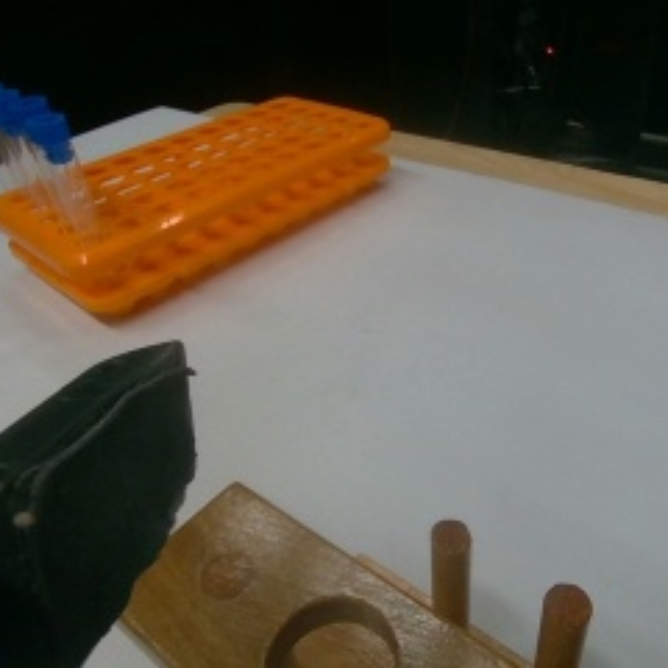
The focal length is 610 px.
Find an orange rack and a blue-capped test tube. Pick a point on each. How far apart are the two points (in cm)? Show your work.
Orange rack: pixel (201, 193), depth: about 36.2 cm
Blue-capped test tube: pixel (59, 165), depth: about 28.6 cm
Gap across the image: about 4.1 cm
Depth gap = 36.2 - 28.6 = 7.6 cm
Total distance = sqrt(gap across the image^2 + depth gap^2) = sqrt(4.1^2 + 7.6^2) = 8.6 cm
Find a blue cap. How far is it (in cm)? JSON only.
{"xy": [45, 129], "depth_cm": 27.5}
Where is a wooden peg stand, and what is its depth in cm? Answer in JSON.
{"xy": [254, 597], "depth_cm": 11.4}
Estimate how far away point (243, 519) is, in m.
0.128
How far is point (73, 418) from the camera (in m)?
0.062
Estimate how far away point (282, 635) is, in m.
0.109
